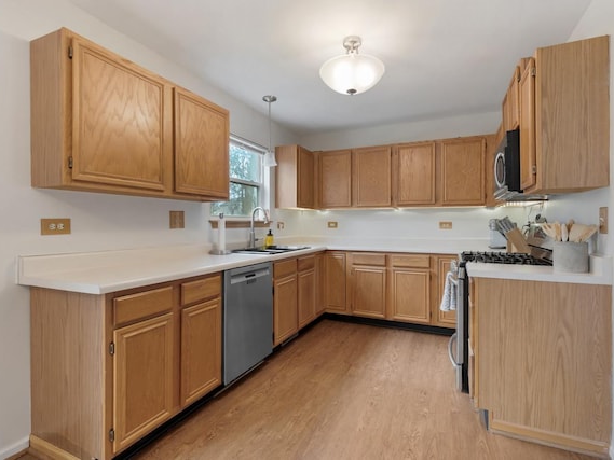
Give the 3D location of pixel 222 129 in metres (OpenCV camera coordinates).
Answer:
(-0.67, -0.80, 2.60)

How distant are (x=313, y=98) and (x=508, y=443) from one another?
120 inches

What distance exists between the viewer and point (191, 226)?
272 centimetres

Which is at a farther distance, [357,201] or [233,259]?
[357,201]

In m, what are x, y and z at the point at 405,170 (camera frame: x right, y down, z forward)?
(1.15, -0.70, 3.76)

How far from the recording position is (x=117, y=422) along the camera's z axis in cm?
149

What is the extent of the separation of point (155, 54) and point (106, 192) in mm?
1175

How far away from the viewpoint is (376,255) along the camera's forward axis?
11.8ft

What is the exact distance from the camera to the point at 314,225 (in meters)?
4.56

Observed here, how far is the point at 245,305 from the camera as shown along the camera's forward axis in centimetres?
237

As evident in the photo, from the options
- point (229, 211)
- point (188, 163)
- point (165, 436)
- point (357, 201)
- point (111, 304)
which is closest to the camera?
point (111, 304)

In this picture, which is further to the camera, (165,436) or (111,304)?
(165,436)

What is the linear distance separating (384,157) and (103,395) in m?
3.42

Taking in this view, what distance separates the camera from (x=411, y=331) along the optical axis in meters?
3.48

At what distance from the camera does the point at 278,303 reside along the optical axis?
2.84 metres

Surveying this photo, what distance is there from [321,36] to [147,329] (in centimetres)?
205

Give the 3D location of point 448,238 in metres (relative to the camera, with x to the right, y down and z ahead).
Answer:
(1.71, 0.10, 3.86)

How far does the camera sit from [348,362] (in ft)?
8.85

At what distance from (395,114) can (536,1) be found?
1921mm

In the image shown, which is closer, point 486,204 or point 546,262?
point 546,262

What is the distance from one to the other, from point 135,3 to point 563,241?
2.70 meters

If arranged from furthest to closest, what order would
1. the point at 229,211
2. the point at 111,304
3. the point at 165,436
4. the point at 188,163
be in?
the point at 229,211 > the point at 188,163 > the point at 165,436 > the point at 111,304

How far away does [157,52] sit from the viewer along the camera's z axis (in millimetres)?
2394
